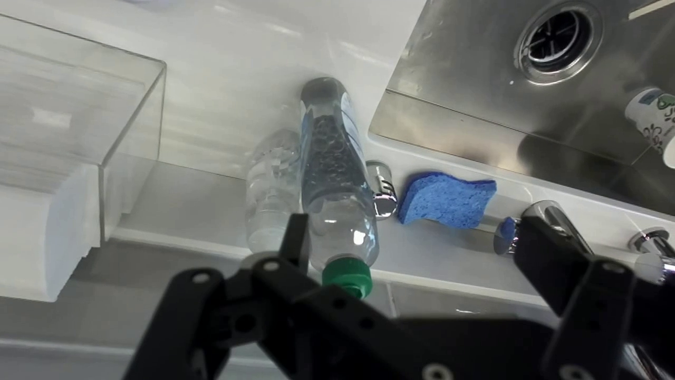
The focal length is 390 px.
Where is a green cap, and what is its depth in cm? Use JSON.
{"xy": [345, 272], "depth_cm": 22.3}
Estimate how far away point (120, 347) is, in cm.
28.3
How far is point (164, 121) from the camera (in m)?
0.392
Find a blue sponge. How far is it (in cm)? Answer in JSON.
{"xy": [446, 199], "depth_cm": 47.2}
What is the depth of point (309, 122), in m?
0.312
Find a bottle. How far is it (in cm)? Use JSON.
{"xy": [338, 207], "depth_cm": 25.5}
